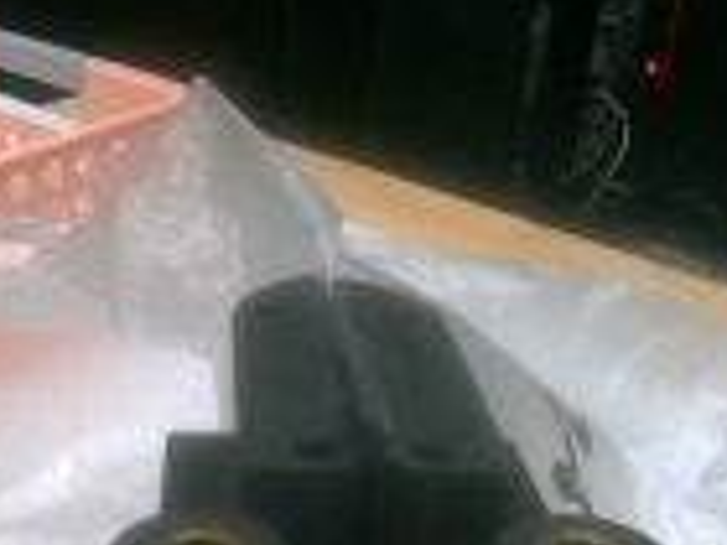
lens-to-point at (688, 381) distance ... 0.36 metres
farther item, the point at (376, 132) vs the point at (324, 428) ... The point at (376, 132)
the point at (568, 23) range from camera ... 1.96 metres
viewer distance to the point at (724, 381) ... 0.37 metres
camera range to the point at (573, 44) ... 1.98 metres
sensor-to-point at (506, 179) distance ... 1.87 metres
